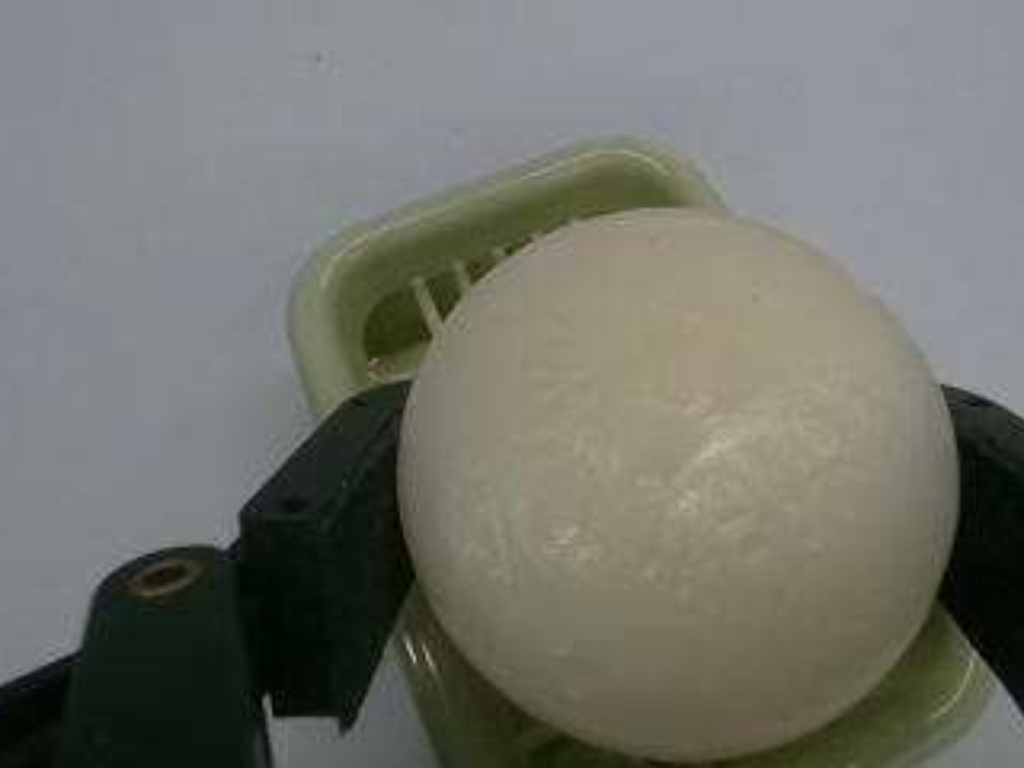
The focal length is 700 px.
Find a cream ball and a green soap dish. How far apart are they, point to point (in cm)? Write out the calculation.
Cream ball: at (676, 459), depth ≈ 6.7 cm
Green soap dish: at (385, 280), depth ≈ 13.4 cm
Gap in the image plane ≈ 5.5 cm
Depth gap = 13.4 − 6.7 = 6.7 cm
Straight-line distance = √(gap in the image plane² + depth gap²) = √(5.5² + 6.7²) = 8.7 cm
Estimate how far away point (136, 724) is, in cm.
4.9
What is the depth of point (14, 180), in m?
0.175
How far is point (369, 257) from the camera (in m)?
0.130
